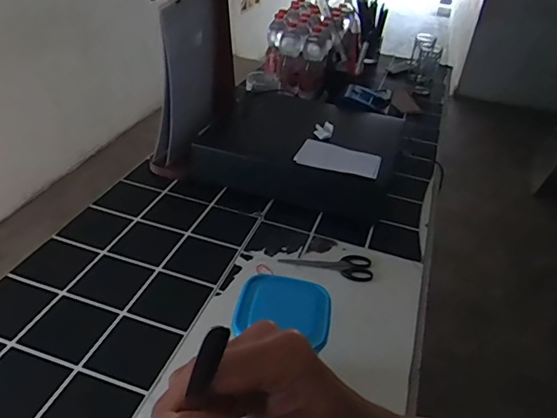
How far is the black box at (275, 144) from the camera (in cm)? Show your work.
Opposite edges: (195, 140), (389, 180)
Physical size across the line of sight: about 42.0 cm
Size in pixels = sqrt((389 - 195)^2 + (180 - 140)^2) = 198 px
Focal length: about 480 px
Distance = focal length * physical size / size in pixels = 480 * 42.0 / 198 = 101.8 cm
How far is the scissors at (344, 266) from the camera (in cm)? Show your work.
Opposite edges: (279, 259), (368, 281)
Physical size across the line of sight: about 15.2 cm
Size in pixels = sqrt((368 - 279)^2 + (281 - 259)^2) = 92 px
Distance = focal length * physical size / size in pixels = 480 * 15.2 / 92 = 79.3 cm
